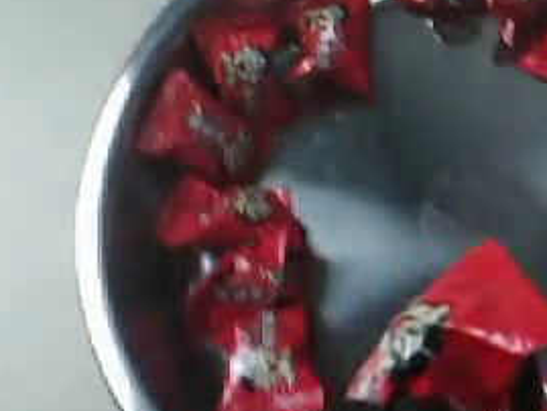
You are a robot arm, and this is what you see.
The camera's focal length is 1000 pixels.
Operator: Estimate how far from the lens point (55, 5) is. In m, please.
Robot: 0.383 m
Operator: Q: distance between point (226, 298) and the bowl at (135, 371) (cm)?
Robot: 3.7 cm
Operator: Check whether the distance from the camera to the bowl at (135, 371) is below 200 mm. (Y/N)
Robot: N
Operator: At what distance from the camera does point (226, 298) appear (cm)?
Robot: 30.9 cm
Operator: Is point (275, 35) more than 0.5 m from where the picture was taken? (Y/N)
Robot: N
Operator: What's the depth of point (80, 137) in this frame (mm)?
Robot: 362 mm
